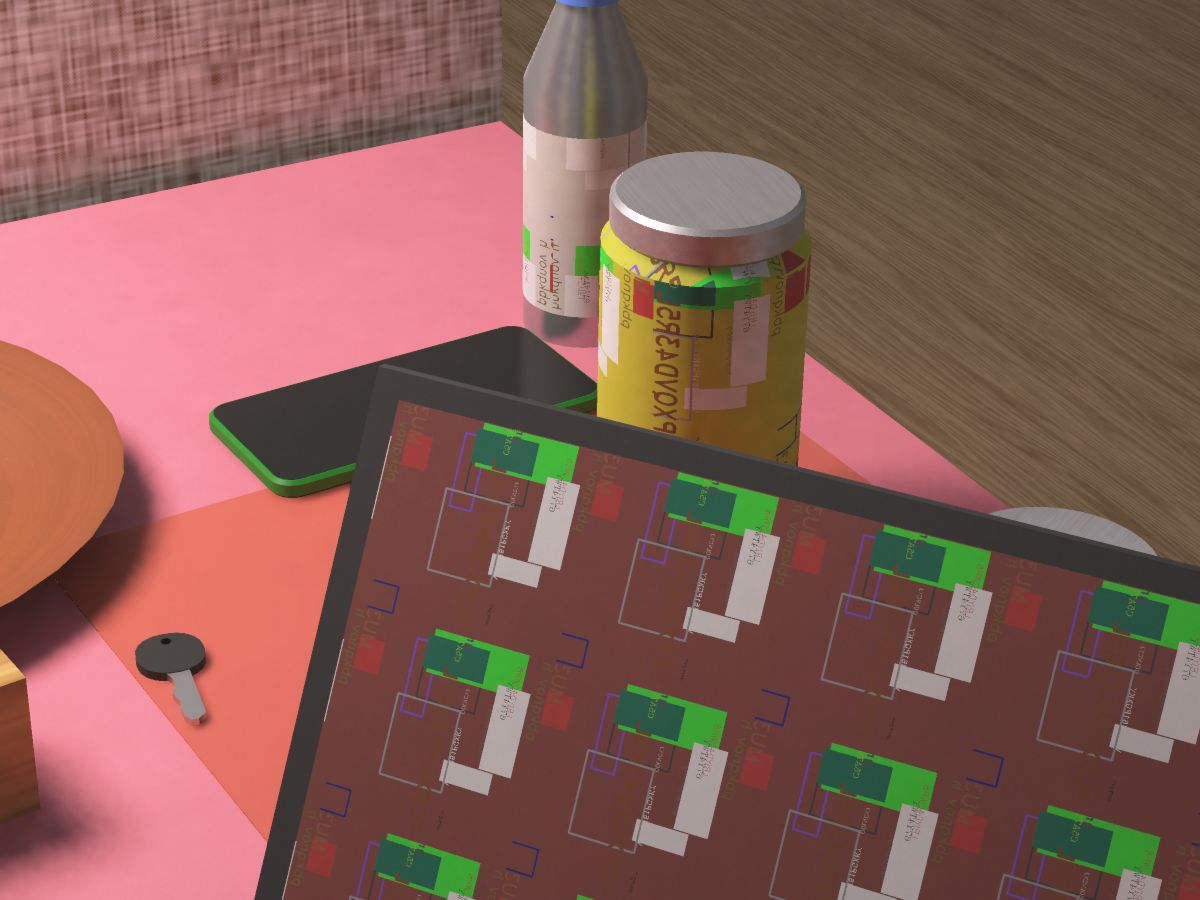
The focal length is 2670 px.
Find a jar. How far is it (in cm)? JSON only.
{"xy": [706, 302], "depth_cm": 93.8}
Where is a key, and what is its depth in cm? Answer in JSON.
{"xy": [176, 669], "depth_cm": 94.3}
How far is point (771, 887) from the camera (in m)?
0.720
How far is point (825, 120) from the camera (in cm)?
302.0
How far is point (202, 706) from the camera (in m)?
0.925
